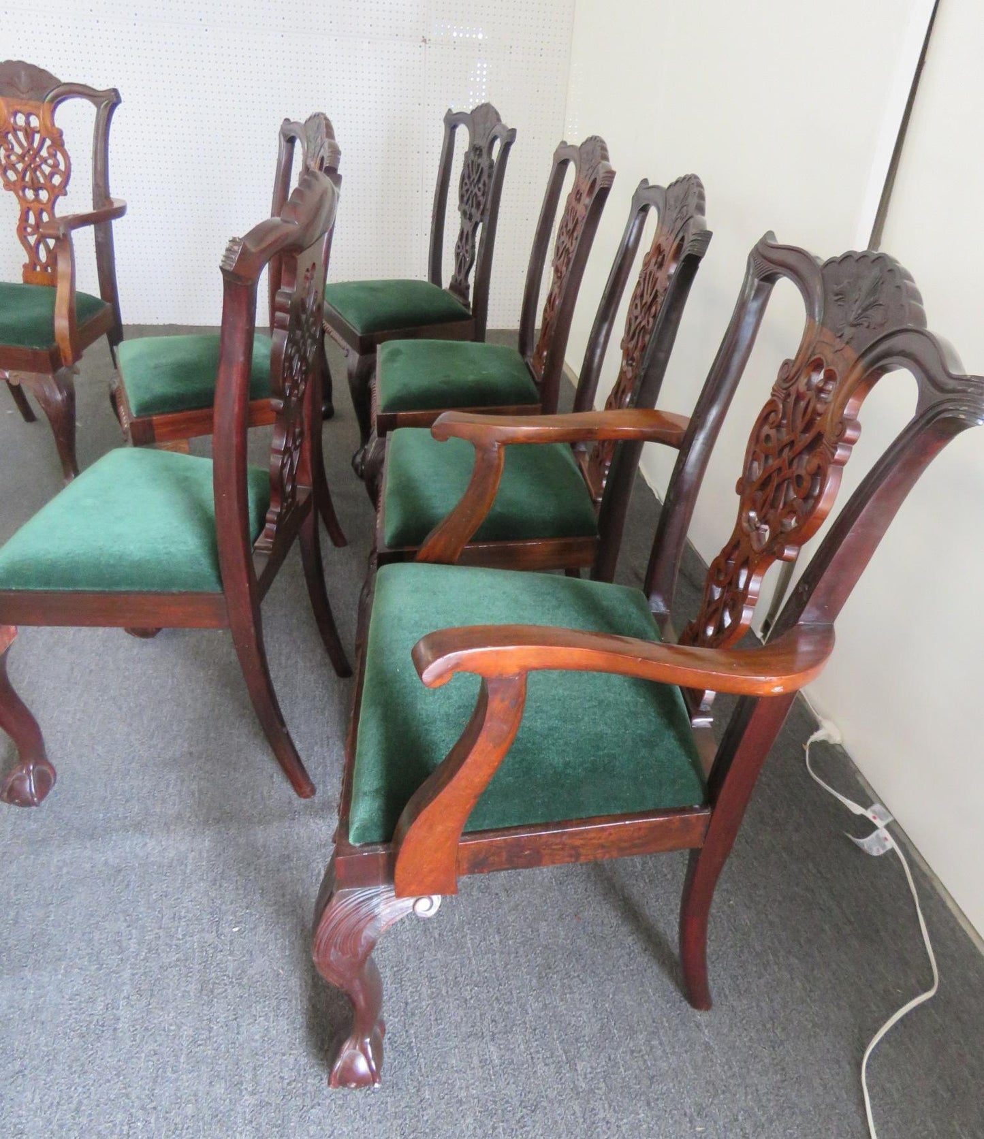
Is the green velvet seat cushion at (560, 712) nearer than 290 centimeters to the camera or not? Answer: yes
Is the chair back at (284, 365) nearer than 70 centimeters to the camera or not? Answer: no
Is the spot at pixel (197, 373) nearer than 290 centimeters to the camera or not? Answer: yes
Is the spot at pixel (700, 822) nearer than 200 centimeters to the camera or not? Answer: yes
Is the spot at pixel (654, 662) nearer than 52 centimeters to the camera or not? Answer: no
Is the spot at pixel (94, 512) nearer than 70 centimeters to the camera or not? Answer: no
